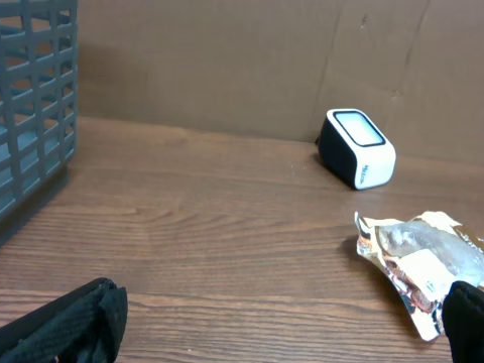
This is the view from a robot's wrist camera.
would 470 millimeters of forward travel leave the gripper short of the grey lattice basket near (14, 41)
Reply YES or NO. NO.
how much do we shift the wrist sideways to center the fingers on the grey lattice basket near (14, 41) 20.4 centimeters to the left.
